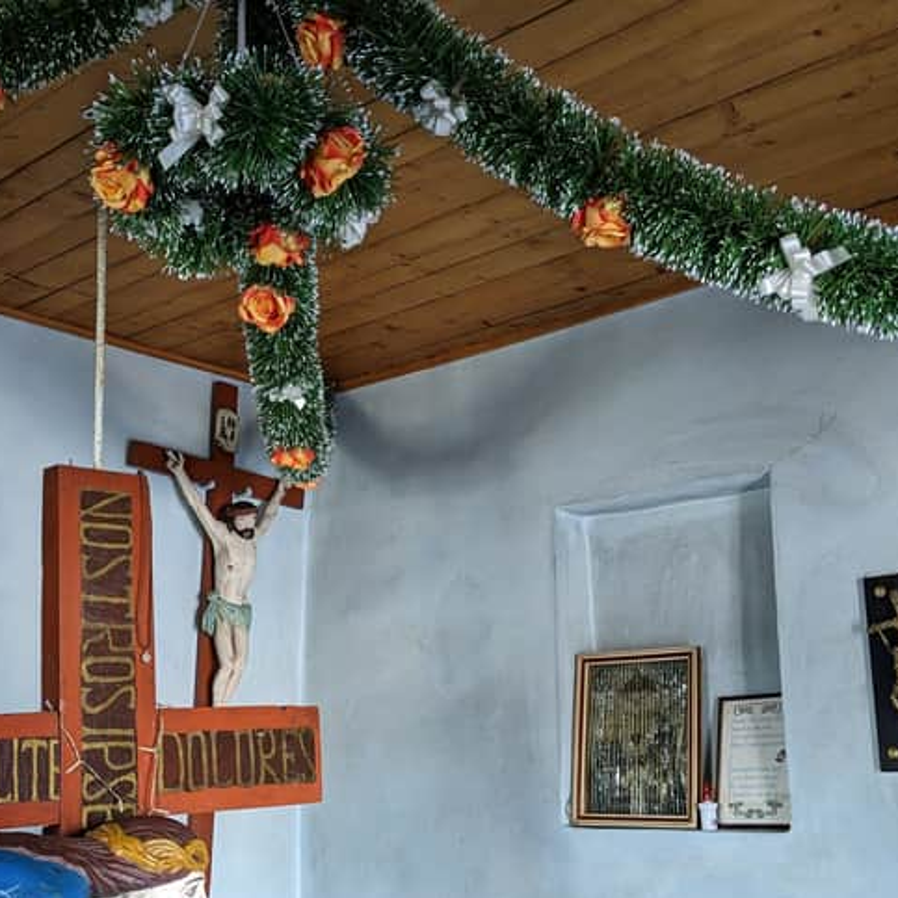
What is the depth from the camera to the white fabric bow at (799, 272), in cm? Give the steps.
Edge pixels: (840, 246), (804, 320)
Real size across the line of sight ≈ 9.2 cm
Size in the image = √((840 - 804)² + (320 - 246)²) = 82 px
Focal length ≈ 1350 px
Distance = focal length · real size / size in the image = 1350 · 9.2 / 82 = 151.5 cm
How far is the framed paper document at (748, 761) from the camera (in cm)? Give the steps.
Edge pixels: (748, 694), (754, 829)
Real size across the line of sight ≈ 30.7 cm
Size in the image = √((754 - 748)² + (829 - 694)²) = 135 px
Distance = focal length · real size / size in the image = 1350 · 30.7 / 135 = 307.0 cm
